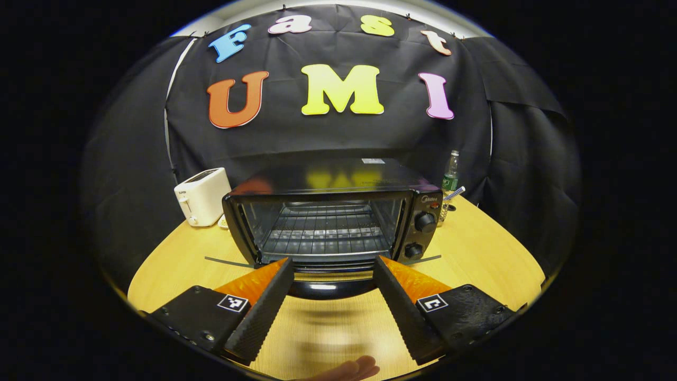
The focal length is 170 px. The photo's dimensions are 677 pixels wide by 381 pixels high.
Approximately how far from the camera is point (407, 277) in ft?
0.33

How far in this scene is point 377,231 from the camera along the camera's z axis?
346mm

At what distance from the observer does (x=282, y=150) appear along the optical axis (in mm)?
636

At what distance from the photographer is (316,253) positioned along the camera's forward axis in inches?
11.60

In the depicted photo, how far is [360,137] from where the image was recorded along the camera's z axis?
638 mm

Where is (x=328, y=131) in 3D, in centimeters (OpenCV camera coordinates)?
(-3.2, -28.0, 62.3)

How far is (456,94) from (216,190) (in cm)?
116.0

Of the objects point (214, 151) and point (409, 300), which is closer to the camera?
point (409, 300)

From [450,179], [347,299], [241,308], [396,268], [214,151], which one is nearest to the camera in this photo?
[241,308]

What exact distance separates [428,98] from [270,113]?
2.287 ft

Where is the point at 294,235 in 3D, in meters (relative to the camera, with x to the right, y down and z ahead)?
(-0.089, 0.100, 0.341)

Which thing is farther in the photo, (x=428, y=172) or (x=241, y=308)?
(x=428, y=172)

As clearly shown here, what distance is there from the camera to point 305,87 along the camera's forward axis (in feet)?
1.79

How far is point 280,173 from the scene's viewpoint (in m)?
0.30

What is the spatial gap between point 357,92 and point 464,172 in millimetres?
686

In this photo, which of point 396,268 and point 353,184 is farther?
point 353,184

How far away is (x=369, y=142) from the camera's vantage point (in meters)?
0.65

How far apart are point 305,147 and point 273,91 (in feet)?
1.03

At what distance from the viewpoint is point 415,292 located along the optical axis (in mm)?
79

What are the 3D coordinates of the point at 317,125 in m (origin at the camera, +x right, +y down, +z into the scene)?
(-0.074, -0.308, 0.611)

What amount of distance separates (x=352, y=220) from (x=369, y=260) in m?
0.14

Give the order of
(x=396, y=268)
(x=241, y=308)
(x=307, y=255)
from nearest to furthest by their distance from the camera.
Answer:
(x=241, y=308) → (x=396, y=268) → (x=307, y=255)

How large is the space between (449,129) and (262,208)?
0.84 meters
